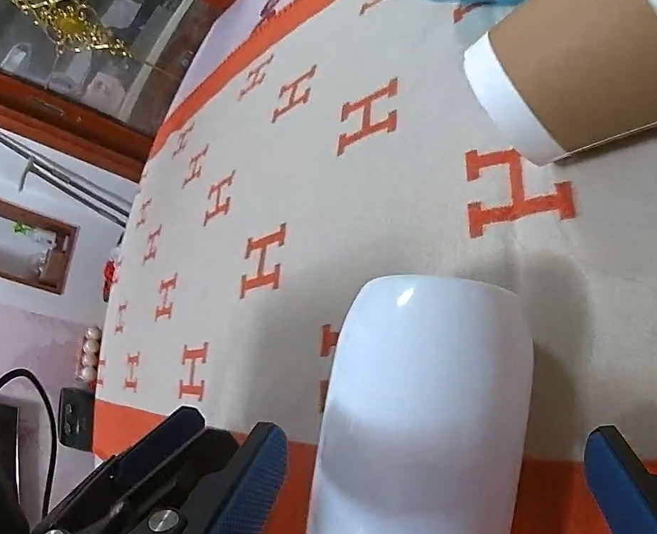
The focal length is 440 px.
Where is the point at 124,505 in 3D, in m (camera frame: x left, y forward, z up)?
(0.072, 0.117, -0.073)

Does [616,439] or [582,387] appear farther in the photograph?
[582,387]

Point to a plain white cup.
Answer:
[422,442]

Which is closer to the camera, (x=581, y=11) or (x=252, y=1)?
(x=581, y=11)

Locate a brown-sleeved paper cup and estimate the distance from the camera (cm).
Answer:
(607,44), 9.5 cm

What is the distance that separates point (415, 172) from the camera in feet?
0.70

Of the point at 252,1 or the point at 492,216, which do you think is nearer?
the point at 492,216

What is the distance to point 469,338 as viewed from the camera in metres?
0.10

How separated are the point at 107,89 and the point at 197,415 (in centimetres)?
137.1

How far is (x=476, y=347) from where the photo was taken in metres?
0.10

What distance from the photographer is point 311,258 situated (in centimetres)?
25.3

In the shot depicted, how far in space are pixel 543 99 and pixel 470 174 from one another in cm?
7.0

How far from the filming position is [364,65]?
288mm

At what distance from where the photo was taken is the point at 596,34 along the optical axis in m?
0.10

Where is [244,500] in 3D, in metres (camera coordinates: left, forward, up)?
(0.021, 0.086, -0.050)

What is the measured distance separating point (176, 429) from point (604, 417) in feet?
0.68

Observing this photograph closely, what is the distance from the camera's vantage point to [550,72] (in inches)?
4.38

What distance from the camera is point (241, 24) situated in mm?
627

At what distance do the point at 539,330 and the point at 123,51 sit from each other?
1.22 m
